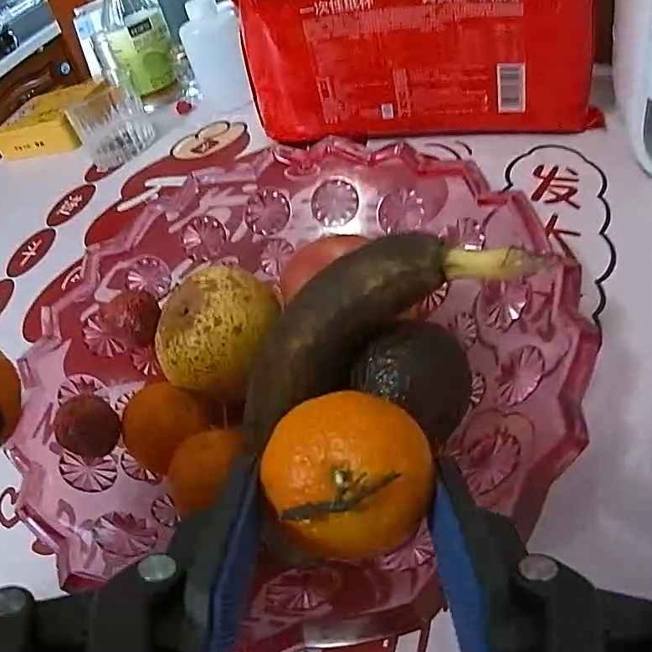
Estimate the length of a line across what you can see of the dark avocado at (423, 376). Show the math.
True size: about 4.6 cm
Edges: (375, 340), (468, 409)
Apparent size = sqrt((468 - 375)^2 + (409 - 340)^2) = 116 px
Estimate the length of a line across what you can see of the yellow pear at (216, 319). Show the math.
True size: about 6.7 cm
Edges: (187, 391), (238, 266)
Apparent size = sqrt((238 - 187)^2 + (391 - 266)^2) = 135 px
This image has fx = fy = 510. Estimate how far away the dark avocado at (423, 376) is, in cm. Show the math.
Depth = focal length * true size / apparent size = 510 * 4.6 / 116 = 20.2 cm
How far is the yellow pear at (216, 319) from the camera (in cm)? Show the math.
Depth = focal length * true size / apparent size = 510 * 6.7 / 135 = 25.3 cm
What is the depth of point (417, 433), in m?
0.115
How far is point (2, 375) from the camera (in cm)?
13.9
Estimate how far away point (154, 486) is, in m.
0.227
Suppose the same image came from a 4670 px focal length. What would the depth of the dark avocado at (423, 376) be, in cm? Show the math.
Depth = focal length * true size / apparent size = 4670 * 4.6 / 116 = 185.2 cm
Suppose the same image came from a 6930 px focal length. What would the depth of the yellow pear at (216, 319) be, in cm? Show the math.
Depth = focal length * true size / apparent size = 6930 * 6.7 / 135 = 343.9 cm
